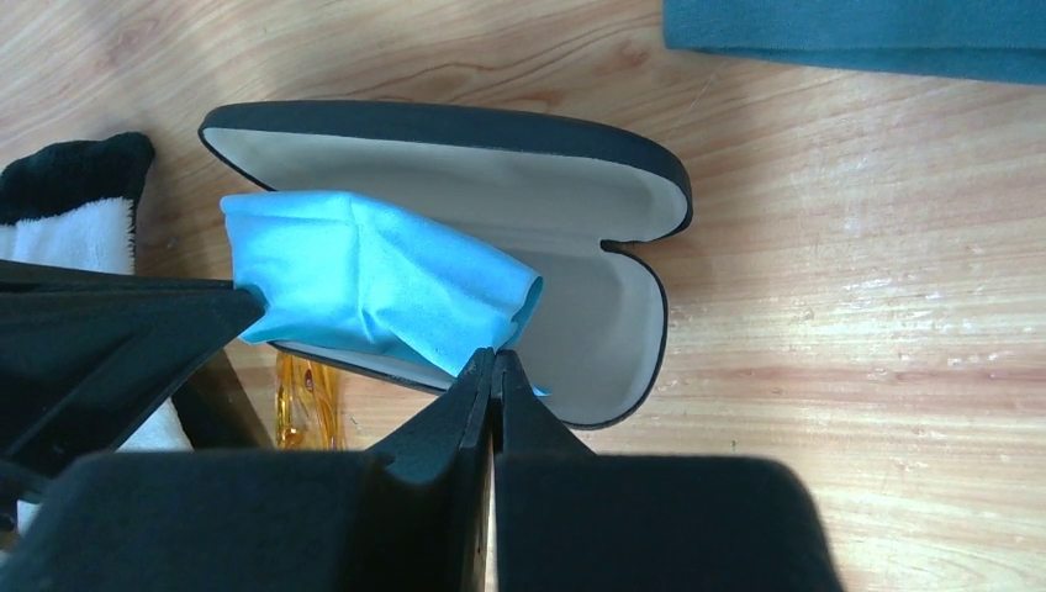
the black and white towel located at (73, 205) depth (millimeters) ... 234
